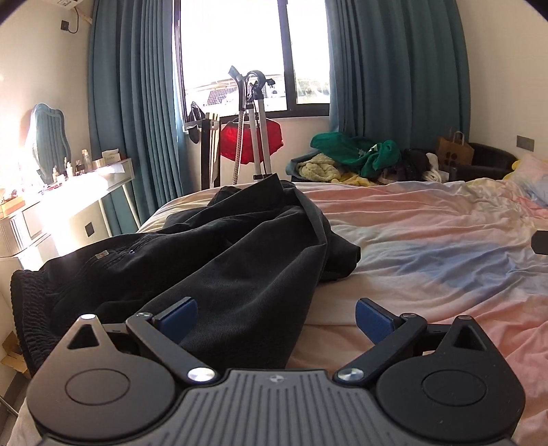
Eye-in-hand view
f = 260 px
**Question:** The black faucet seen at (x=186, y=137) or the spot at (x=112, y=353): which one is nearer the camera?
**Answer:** can't see any black faucet

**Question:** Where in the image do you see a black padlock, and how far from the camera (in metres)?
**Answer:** not in this picture

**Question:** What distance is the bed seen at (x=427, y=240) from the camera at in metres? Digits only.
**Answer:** 0.51

